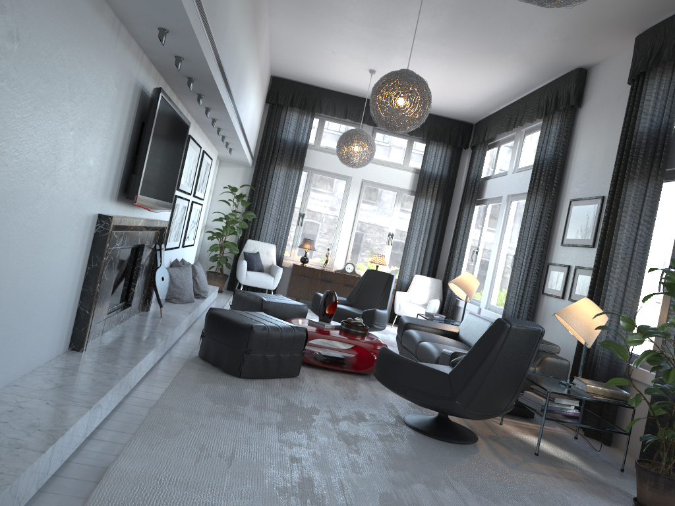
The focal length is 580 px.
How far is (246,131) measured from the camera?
671 centimetres

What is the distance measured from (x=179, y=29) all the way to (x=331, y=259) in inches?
250

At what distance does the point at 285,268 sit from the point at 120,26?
6223 mm

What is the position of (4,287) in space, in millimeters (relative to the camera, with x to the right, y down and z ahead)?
(-1286, 224, 2259)

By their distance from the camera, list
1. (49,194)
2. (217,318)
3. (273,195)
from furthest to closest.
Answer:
(273,195)
(217,318)
(49,194)

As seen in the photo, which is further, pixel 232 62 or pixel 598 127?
pixel 598 127

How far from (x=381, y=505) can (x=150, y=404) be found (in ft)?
4.47

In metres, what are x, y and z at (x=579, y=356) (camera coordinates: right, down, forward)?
(1.99, 1.04, 4.79)

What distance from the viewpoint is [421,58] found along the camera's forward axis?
6.71 metres

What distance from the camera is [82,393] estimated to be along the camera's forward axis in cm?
256

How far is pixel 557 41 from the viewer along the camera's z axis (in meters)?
5.45

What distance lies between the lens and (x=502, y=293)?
23.2 feet

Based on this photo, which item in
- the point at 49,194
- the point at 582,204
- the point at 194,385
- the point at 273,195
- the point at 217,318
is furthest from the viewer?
the point at 273,195

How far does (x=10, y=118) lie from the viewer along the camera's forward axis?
2017mm

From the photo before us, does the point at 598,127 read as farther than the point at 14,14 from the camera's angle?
Yes

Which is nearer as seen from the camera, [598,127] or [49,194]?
[49,194]

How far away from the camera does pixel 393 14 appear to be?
222 inches

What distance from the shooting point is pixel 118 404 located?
9.74 feet

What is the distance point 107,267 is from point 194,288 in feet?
8.86

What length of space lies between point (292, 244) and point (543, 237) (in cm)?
407

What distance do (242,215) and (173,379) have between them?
4595 millimetres

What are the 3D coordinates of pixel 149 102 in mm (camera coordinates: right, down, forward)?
(-1214, -821, 3768)

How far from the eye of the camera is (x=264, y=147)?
28.9ft
